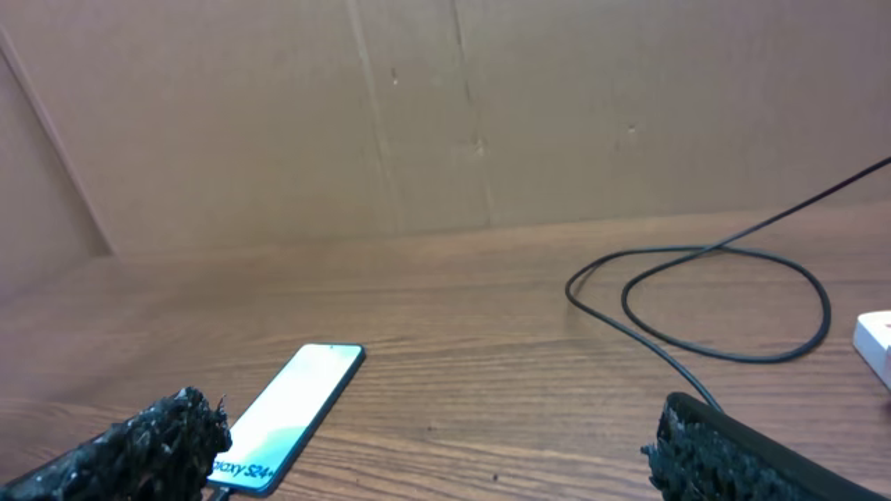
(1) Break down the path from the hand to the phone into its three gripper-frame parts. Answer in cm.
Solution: left 13.5, down 20.9 and forward 19.2
